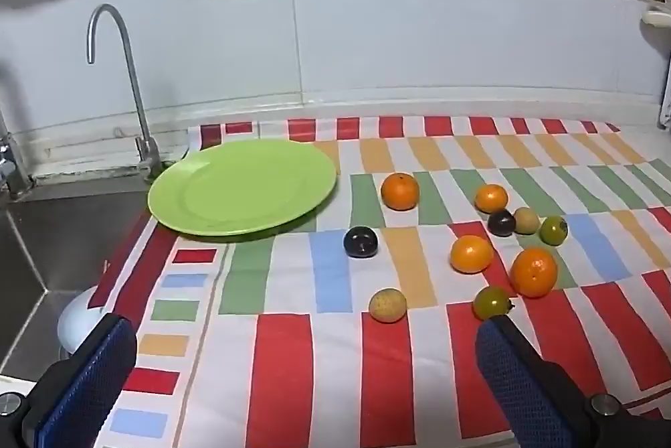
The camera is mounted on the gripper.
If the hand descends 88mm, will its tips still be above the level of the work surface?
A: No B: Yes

B

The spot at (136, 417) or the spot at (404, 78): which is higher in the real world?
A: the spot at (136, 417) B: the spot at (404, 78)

B

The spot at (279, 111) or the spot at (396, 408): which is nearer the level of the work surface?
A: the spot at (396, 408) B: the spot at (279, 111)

A

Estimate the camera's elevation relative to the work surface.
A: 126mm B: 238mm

B

